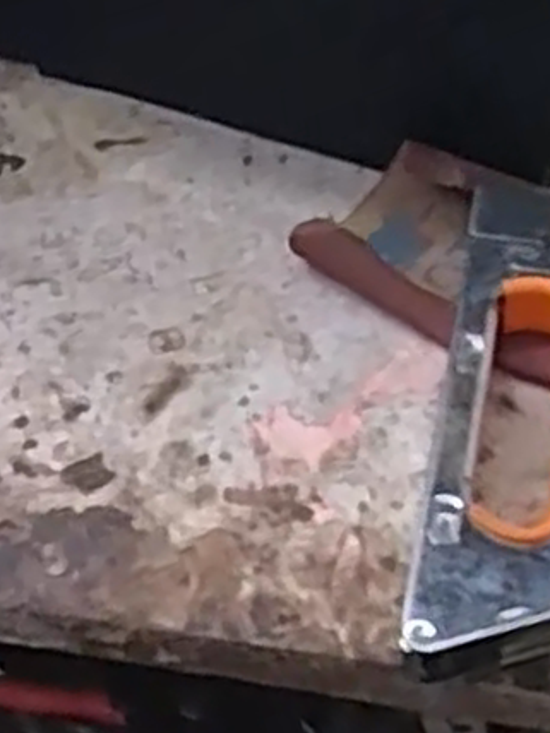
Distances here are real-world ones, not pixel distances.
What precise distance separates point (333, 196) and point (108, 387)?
122 millimetres

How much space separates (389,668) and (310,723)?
4.59 inches

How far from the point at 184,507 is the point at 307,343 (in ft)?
0.255

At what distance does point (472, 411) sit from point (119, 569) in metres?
0.114

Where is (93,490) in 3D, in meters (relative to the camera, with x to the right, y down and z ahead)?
(-0.056, 0.038, 0.377)

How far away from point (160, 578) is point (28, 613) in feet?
0.128

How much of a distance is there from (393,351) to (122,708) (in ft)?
0.516

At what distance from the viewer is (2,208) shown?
45.3cm

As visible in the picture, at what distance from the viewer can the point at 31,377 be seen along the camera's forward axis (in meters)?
0.404

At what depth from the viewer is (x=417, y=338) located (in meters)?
0.423

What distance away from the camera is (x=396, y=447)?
0.392m

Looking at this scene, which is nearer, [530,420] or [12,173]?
[530,420]

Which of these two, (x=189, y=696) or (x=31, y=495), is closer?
(x=31, y=495)

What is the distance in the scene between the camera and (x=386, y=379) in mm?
408

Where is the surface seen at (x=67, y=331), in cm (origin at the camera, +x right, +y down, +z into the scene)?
(-7.2, -1.2, 41.7)

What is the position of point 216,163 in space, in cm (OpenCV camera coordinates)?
(-2.3, -8.0, 47.4)

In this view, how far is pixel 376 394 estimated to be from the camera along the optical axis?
1.324ft

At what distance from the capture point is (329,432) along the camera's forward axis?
1.292ft

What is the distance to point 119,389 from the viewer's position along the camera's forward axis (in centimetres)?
40.1

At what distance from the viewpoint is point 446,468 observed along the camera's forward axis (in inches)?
14.28

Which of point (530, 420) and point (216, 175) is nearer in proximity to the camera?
point (530, 420)
